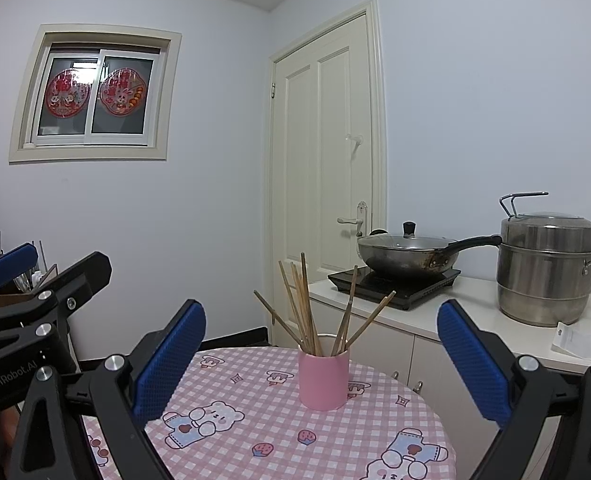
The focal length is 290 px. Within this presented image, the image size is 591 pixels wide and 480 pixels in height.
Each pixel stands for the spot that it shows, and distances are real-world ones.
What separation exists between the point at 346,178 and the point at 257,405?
3.722 feet

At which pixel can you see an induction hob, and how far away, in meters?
(394, 283), 0.759 meters

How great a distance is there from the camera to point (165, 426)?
1.149ft

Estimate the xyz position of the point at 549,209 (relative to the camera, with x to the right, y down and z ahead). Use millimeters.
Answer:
(784, -80, 650)

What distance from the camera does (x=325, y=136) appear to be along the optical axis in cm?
145.7

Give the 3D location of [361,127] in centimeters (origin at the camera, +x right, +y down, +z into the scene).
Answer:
(30.1, -51.4, 125.2)

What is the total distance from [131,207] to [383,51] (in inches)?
61.37

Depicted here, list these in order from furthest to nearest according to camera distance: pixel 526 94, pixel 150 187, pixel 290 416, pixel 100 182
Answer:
1. pixel 150 187
2. pixel 100 182
3. pixel 526 94
4. pixel 290 416

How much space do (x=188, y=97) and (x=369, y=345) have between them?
1.709 m

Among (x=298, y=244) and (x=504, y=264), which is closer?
(x=504, y=264)

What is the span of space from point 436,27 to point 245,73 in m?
1.357

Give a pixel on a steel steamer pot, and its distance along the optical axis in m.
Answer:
(548,269), 0.434 m

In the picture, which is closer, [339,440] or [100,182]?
[339,440]

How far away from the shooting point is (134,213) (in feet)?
4.936

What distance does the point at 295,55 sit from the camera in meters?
1.601

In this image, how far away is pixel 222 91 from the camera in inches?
67.94

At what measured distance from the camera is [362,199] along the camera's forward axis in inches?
50.84

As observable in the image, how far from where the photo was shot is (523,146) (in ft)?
2.289

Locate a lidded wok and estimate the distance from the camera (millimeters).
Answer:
(409,255), 713 millimeters

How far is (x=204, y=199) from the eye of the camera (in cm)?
175.8
